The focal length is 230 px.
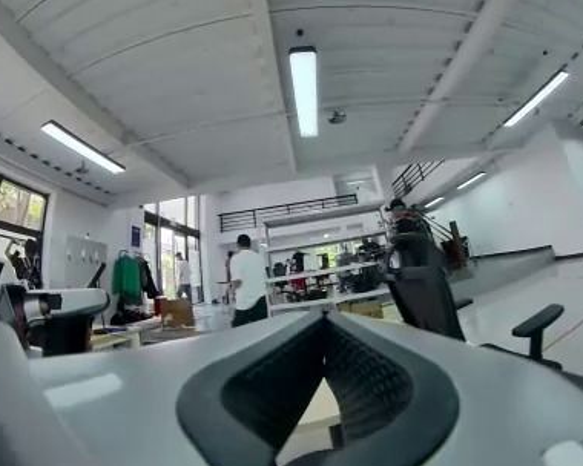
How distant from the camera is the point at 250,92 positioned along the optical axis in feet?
6.892

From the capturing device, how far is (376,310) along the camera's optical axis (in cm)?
284.1

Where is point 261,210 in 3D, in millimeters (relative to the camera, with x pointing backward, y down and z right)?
(-6369, -600, -825)

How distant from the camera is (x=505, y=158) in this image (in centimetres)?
355.9

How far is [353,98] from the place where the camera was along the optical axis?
2.314 meters

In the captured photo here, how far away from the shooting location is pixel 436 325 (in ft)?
2.187

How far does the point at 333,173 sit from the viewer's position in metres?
3.716

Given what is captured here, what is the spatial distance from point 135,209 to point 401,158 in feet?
18.695

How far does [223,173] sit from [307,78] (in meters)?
2.666

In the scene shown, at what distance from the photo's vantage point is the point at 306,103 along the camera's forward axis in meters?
1.863

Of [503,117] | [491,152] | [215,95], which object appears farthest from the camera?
[491,152]

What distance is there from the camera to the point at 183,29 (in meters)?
1.311

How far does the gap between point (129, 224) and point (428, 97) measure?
597.9cm

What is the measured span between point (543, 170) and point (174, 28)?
585.6 cm

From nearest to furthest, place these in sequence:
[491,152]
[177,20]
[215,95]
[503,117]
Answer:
[177,20] < [215,95] < [503,117] < [491,152]

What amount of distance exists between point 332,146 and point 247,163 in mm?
1376

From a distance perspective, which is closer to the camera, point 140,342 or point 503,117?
point 140,342

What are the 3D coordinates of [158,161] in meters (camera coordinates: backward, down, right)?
(-3.017, -0.947, -1.894)

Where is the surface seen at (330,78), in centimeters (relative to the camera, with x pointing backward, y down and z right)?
(-199.2, -154.5, 35.6)

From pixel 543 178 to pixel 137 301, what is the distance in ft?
27.024

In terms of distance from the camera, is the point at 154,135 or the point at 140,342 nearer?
the point at 140,342

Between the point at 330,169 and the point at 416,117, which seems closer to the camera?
the point at 416,117

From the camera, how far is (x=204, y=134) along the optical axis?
2.700 meters
